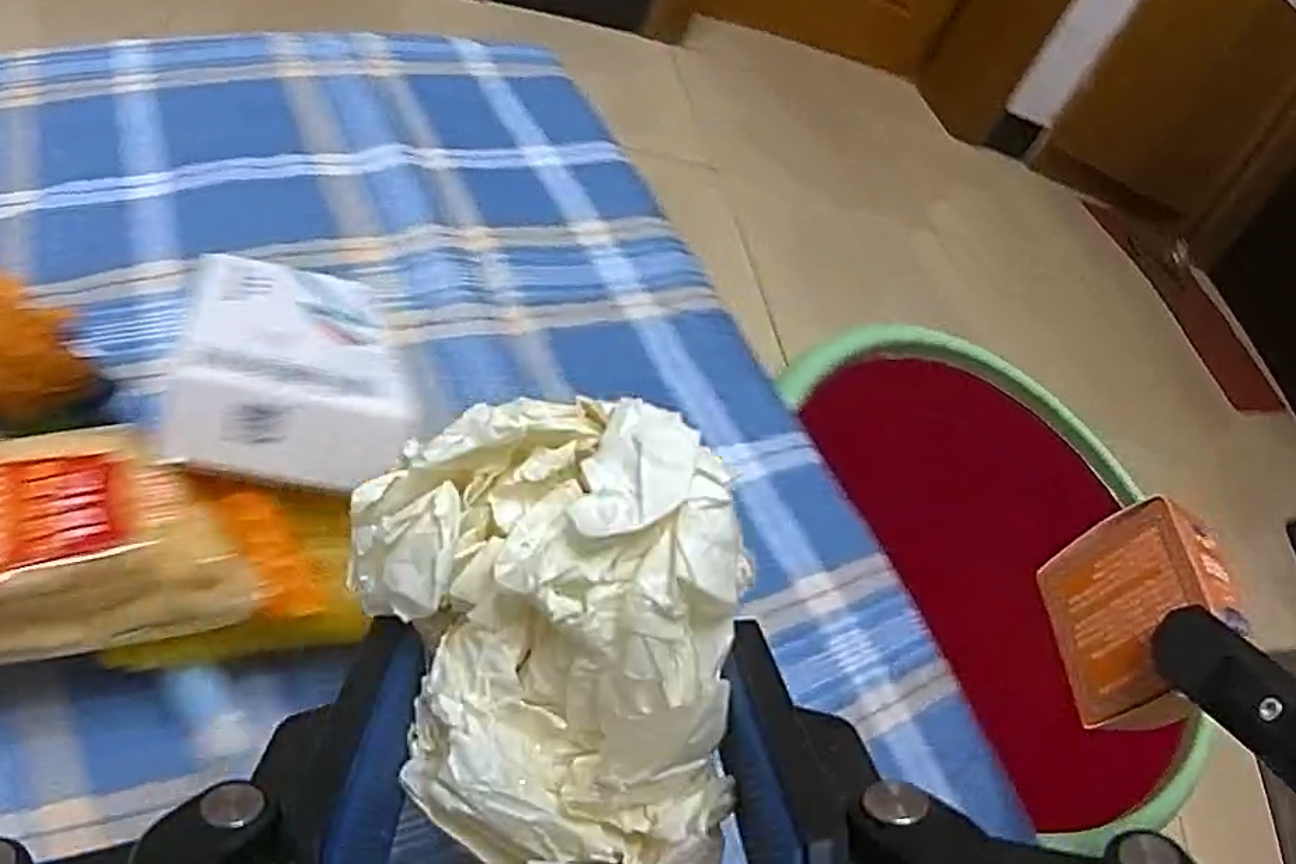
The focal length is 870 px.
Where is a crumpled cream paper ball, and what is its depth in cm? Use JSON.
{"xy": [567, 616], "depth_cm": 9.6}
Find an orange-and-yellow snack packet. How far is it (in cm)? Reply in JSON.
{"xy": [27, 559], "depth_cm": 12.4}
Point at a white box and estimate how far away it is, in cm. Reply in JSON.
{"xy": [287, 377], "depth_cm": 15.6}
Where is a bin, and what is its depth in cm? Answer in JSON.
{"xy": [954, 475], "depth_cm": 36.9}
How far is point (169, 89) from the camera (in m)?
0.29
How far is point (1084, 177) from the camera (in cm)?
216.1
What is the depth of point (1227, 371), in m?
1.86
